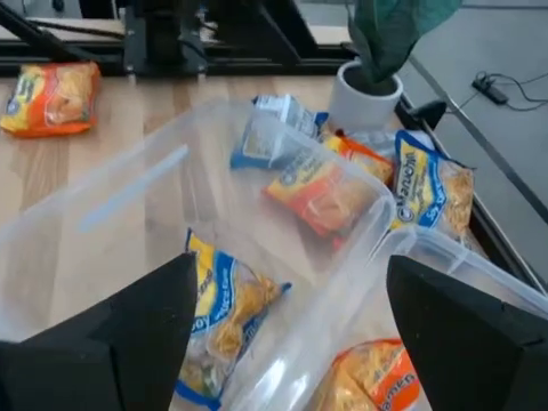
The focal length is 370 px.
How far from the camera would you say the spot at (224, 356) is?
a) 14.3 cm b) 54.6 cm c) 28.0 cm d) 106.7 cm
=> c
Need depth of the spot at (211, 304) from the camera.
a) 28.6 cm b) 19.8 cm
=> a
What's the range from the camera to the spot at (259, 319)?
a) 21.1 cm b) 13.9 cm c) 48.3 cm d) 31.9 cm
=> d
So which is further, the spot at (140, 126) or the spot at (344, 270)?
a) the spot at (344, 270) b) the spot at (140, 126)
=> b
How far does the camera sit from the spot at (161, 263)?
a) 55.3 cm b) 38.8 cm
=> b
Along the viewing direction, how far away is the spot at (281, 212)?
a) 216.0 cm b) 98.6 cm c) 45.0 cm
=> c
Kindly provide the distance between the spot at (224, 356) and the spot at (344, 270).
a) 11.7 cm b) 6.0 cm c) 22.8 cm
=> a
